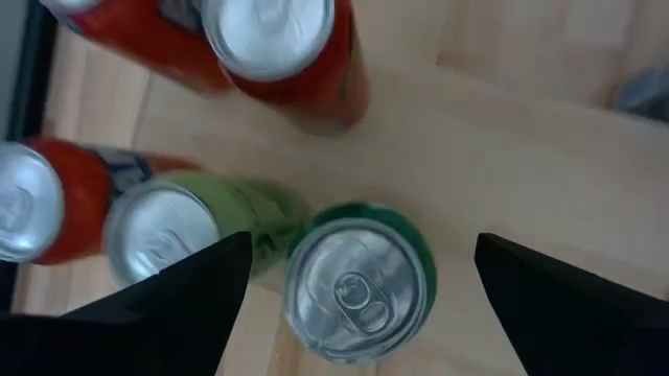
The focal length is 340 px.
(1) the depth at the green can at (360, 287)? A rough figure will do.
Solution: Around 0.12 metres.
(2) Are the gripper and the green can at (360, 287) aligned to within 0.04 metres? Reply YES or NO.
Solution: YES.
